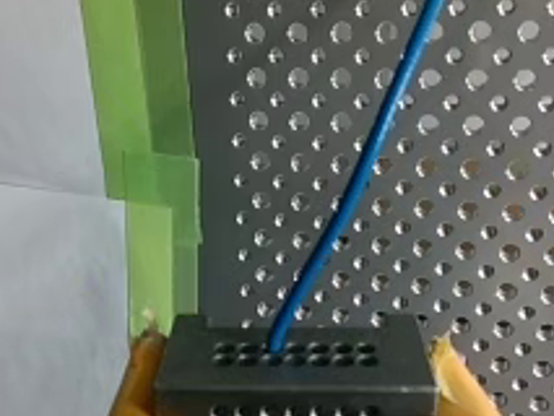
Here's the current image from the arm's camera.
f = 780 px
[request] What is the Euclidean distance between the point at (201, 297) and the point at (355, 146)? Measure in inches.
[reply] 5 inches
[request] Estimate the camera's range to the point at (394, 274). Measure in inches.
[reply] 15 inches
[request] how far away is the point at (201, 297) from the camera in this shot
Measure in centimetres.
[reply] 42 centimetres
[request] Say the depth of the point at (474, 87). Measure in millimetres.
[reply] 351 millimetres
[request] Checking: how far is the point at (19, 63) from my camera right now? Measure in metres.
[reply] 0.40 metres
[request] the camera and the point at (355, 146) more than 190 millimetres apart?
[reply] Yes
